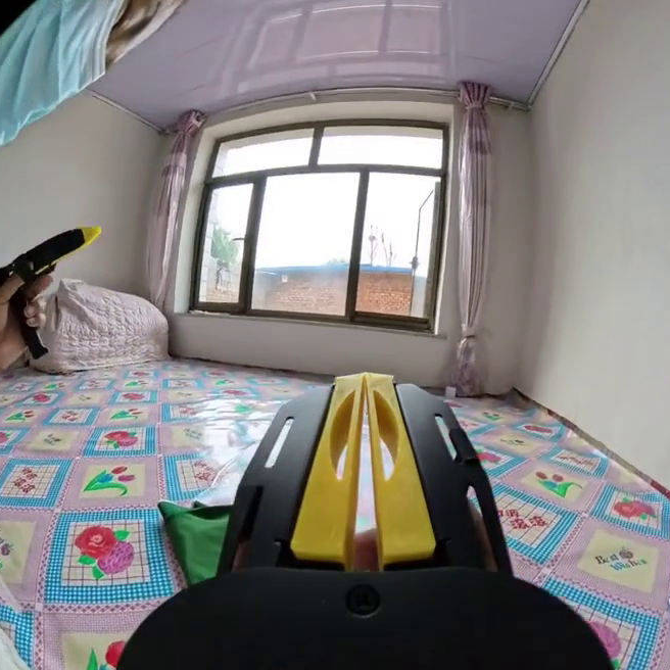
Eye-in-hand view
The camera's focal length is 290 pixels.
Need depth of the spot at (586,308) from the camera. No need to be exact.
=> The distance from the camera to the spot at (586,308) is 1.3 meters.
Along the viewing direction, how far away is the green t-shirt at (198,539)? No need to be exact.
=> The estimated depth of the green t-shirt at (198,539) from the camera is 0.4 meters.
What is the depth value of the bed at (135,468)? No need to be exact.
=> As far as I can tell, the bed at (135,468) is 0.7 meters from the camera.
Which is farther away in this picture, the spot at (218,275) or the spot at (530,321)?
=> Comparing how far the spot at (218,275) and the spot at (530,321) are from the camera, the farther is the spot at (218,275).
